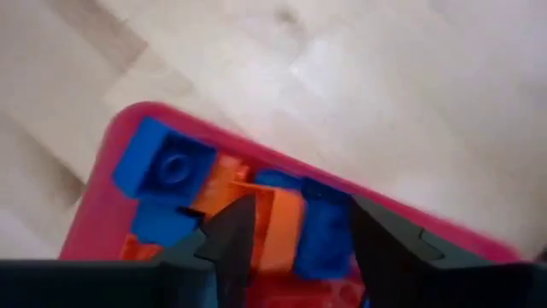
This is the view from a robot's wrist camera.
[request] Starting your eye at the blue brick at pixel <327, 225> in the image and moving it to the small blue block at pixel <162, 171>, does your gaze move left or right?
A. right
B. left
[reply] B.
[request] Should a gripper that must stay clear of the small blue block at pixel <162, 171> avoid moving left from the blue brick at pixel <327, 225>, as seen by the camera?
A. yes
B. no
[reply] A.
